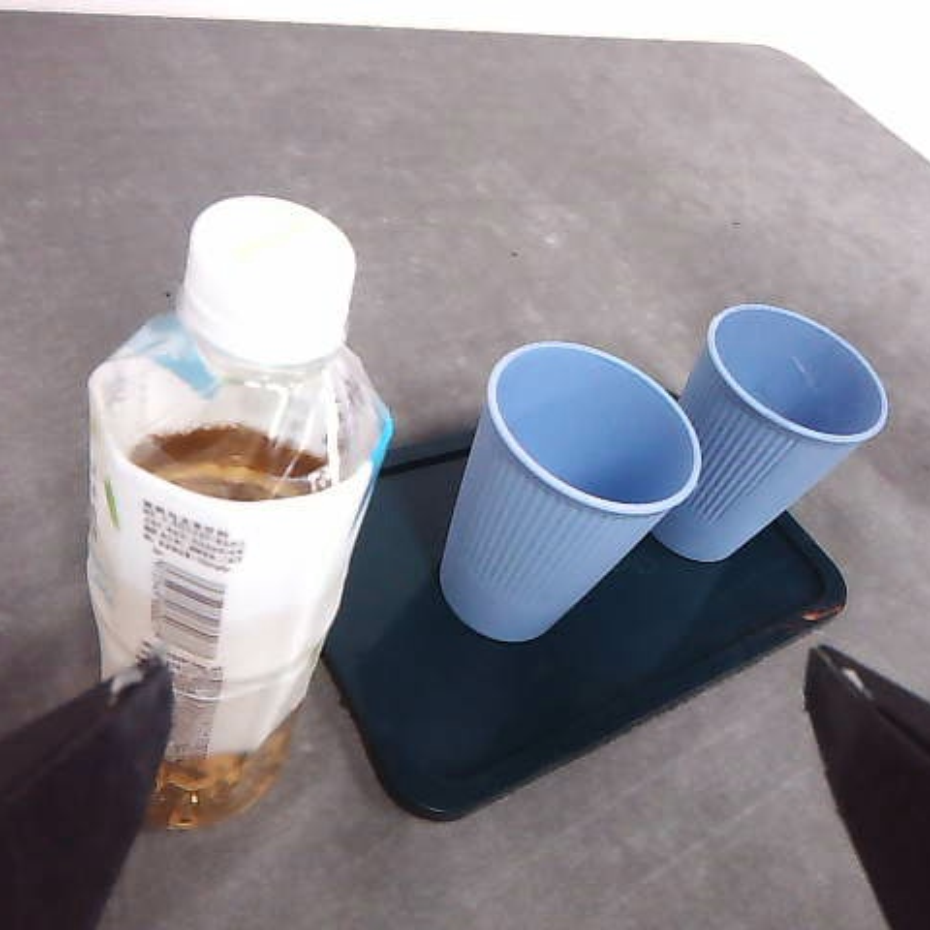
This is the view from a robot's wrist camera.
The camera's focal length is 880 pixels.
Q1. What left/right and up/down correction puts the white cap located at <272, 266> dead ahead of the jaws in millimeters?
A1. left by 40 and up by 49

Q2. State the distance between the gripper fingertips and the blue cup located at <586, 450>. Report lengths in millimeters.
A2. 250

Q3. How far forward, along the gripper's axis, is the white cap located at <272, 266> from the tips of the jaws in millimeters?
A3. 55

